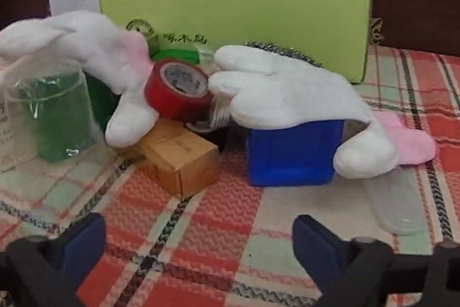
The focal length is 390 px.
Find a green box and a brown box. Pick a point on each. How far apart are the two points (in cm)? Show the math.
Green box: pixel (314, 11), depth ≈ 32.4 cm
Brown box: pixel (180, 160), depth ≈ 21.9 cm
Difference across the image ≈ 16.5 cm
Depth difference = 32.4 − 21.9 = 10.5 cm
Straight-line distance = √(difference across the image² + depth difference²) = √(16.5² + 10.5²) = 19.6 cm
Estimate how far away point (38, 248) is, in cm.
8.8
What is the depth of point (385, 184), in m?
0.22
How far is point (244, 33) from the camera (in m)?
0.36
